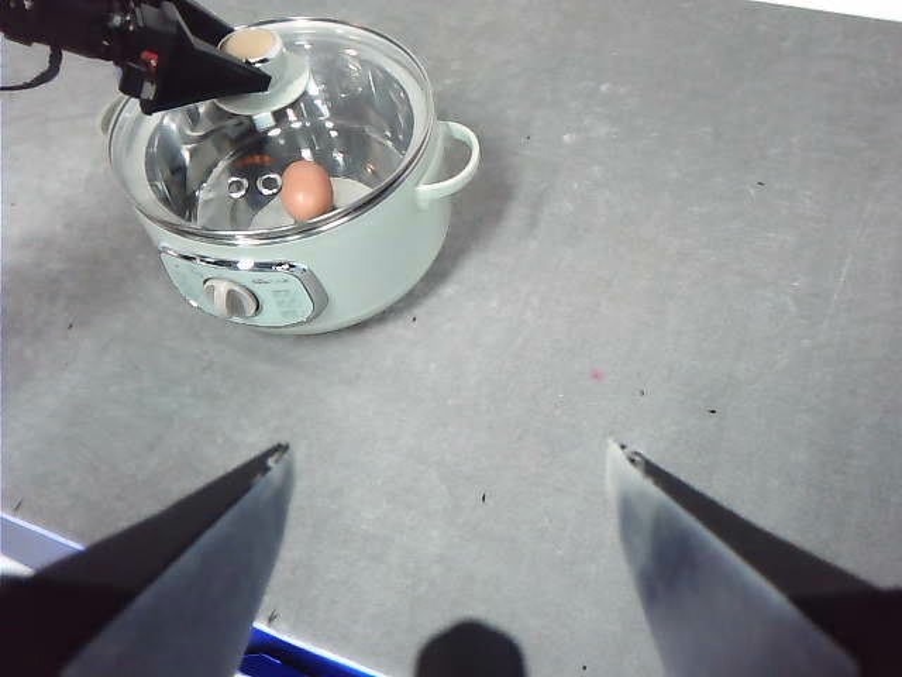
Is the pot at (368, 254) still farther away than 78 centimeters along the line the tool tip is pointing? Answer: No
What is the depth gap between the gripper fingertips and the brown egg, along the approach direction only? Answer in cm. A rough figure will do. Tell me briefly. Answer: Approximately 40 centimeters.
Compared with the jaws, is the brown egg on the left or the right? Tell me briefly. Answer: left
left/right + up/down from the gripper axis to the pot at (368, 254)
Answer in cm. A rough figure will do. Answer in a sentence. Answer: Shift 7 centimeters left and 4 centimeters down.
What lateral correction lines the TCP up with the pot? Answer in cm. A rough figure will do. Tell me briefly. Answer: 7 centimeters left or so.
